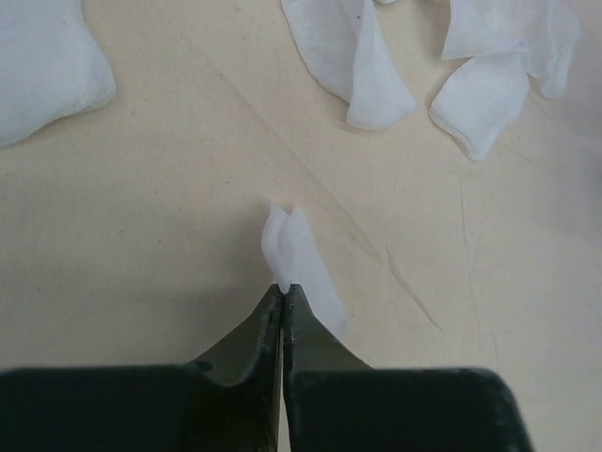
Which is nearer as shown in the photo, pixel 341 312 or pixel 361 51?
pixel 361 51

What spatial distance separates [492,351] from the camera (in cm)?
22.4

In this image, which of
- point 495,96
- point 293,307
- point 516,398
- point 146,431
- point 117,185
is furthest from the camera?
point 516,398

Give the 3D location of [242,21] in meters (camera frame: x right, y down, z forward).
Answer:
(-0.027, -0.087, 0.152)

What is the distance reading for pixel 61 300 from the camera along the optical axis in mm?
131

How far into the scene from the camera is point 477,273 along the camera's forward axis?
0.707ft

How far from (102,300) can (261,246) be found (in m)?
0.065

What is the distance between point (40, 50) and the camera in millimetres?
118

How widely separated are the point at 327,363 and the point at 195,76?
0.124 meters

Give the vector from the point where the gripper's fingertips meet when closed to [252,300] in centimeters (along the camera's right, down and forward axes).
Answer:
(-1.6, 0.7, 1.2)

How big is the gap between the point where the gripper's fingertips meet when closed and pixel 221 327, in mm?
34

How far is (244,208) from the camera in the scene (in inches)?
6.17

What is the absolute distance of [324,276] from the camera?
17.1 centimetres

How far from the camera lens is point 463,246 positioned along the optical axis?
210 millimetres

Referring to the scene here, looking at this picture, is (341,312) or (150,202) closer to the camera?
(150,202)

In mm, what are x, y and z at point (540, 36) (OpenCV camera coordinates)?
(138, -114, 214)

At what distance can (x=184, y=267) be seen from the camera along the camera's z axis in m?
0.148

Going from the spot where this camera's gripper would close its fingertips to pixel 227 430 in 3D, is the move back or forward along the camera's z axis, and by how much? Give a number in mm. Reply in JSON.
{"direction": "back", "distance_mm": 99}

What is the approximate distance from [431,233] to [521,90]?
105mm

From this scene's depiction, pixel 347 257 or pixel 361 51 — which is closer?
pixel 361 51

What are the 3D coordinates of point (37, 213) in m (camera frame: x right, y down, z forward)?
(-0.094, -0.006, 0.127)

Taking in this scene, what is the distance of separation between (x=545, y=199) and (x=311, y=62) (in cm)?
17.9

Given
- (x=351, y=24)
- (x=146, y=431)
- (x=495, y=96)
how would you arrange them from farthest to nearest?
(x=495, y=96) → (x=351, y=24) → (x=146, y=431)

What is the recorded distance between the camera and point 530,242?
0.234 meters

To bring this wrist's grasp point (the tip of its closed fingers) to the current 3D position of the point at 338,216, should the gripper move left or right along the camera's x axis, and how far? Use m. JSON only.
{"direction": "right", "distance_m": 0.023}

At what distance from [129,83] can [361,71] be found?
0.092 meters

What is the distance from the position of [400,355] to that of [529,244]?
116 millimetres
